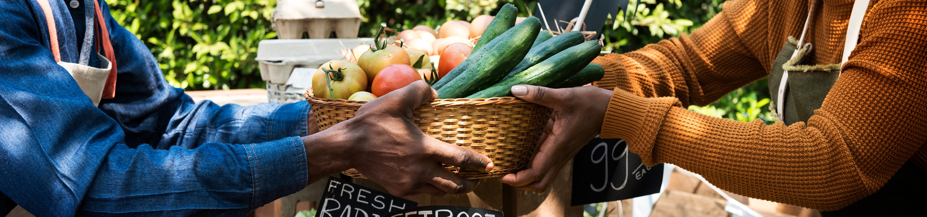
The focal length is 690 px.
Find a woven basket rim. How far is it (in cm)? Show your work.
Position in the image: (433, 100)
Opposite edges: (307, 98), (529, 102)
Size in pixels = √((529 - 307)² + (102 - 98)²) = 222 px
True size ≈ 23.2 cm
Depth = focal length · true size / size in pixels = 690 · 23.2 / 222 = 72.1 cm
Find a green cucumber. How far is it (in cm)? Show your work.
Position in the image: (546, 70)
Opposite edges: (466, 97), (601, 48)
Size in pixels = √((601 - 466)² + (97 - 48)²) = 144 px
True size ≈ 16.4 cm
Depth = focal length · true size / size in pixels = 690 · 16.4 / 144 = 78.6 cm
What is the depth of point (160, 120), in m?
1.052
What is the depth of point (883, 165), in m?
0.803
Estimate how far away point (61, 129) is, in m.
0.691
